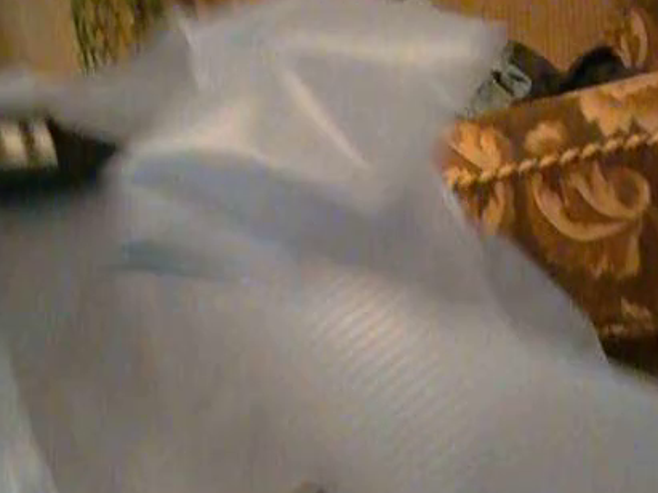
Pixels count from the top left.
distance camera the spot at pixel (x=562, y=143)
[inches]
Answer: 24.3 in from the camera.
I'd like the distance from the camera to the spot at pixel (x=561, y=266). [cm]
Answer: Maybe 61.1 cm.
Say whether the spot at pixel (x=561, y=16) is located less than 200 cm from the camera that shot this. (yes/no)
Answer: yes
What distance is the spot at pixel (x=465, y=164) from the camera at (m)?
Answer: The depth is 0.666 m.
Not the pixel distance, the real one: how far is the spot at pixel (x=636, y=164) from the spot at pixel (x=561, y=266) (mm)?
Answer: Roughly 118 mm in a straight line.
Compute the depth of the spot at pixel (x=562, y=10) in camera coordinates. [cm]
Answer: 132.8 cm.
